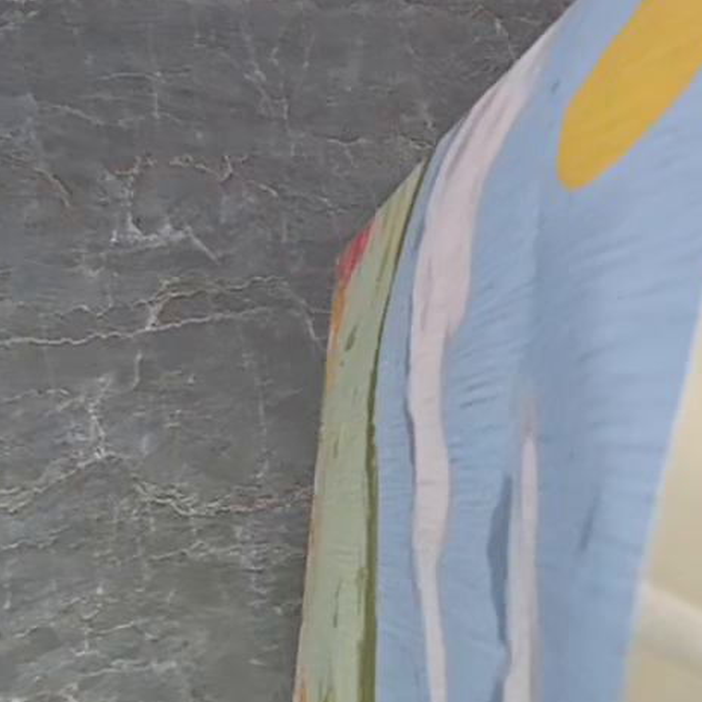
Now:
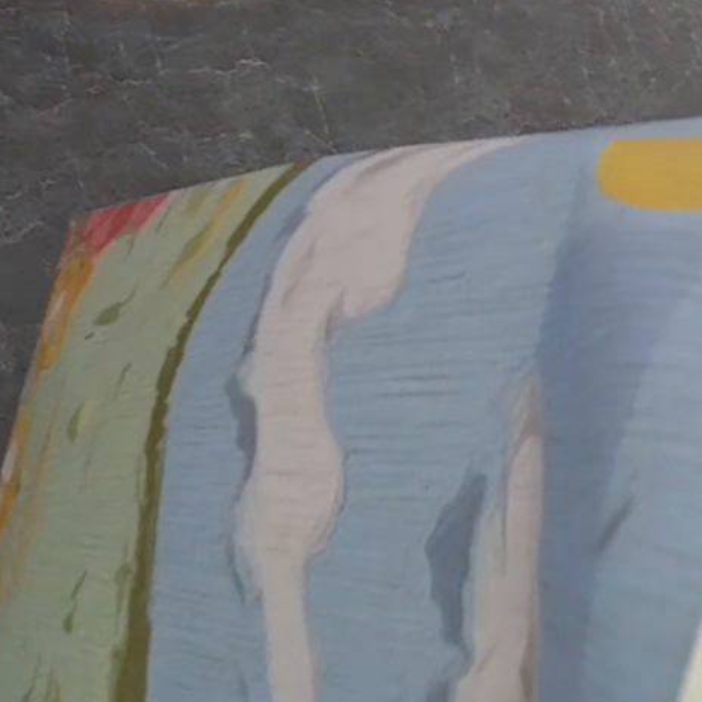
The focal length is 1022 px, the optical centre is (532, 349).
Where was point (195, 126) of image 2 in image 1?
out of view
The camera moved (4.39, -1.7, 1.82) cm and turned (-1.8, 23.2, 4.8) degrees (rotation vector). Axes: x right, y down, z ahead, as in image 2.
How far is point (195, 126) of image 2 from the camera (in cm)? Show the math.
Match in image 1: out of view, so can't triangulate
Depth ≈ 39.7 cm
